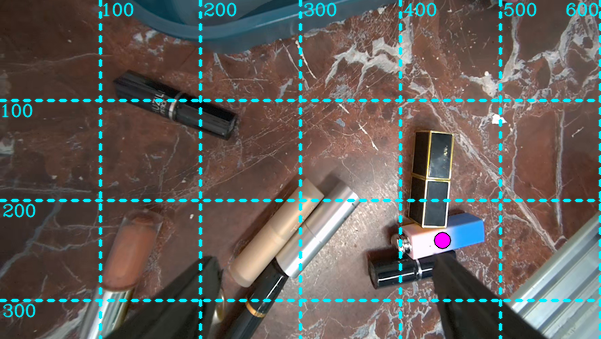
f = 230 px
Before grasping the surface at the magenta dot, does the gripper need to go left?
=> No.
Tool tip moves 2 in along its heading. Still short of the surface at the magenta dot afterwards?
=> Yes.
